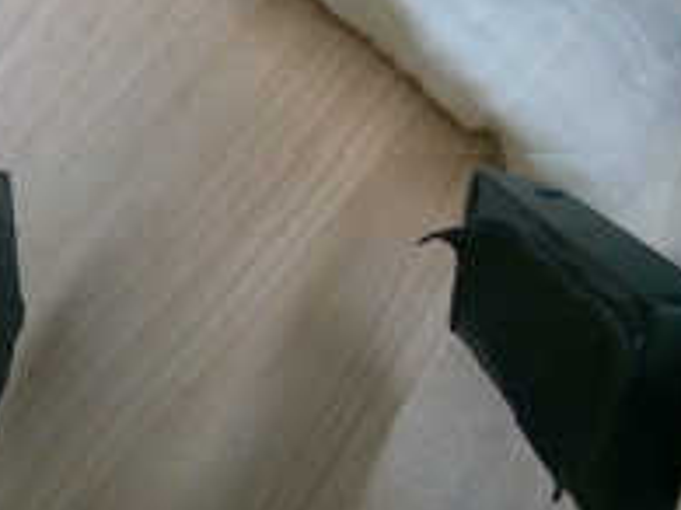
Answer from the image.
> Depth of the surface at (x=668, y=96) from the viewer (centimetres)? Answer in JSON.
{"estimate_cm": 13.8}
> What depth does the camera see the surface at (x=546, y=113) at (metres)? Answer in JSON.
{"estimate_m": 0.120}
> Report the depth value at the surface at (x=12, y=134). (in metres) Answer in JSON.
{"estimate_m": 0.113}
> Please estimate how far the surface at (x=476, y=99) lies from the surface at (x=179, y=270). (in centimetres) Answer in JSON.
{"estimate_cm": 5.4}
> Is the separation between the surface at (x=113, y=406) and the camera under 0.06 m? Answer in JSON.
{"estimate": false}
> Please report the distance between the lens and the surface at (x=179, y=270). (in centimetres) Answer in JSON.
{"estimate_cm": 11.4}
